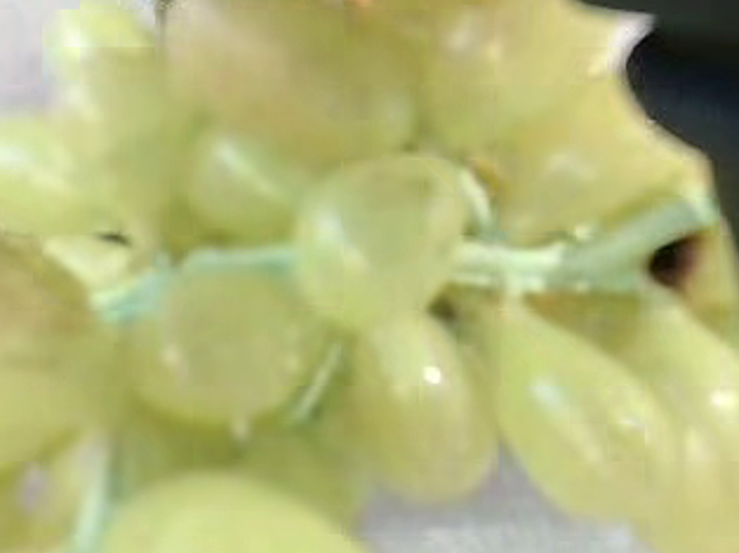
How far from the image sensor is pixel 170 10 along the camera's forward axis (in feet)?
0.320

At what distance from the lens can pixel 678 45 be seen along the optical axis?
5.6 cm

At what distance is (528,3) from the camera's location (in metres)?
0.099

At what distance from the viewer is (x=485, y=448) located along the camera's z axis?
0.335 feet

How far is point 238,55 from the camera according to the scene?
9.2 centimetres

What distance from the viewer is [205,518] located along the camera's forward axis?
3.05 inches

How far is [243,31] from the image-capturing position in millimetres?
91

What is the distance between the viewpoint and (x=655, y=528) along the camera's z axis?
0.103m

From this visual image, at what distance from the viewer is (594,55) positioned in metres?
0.107
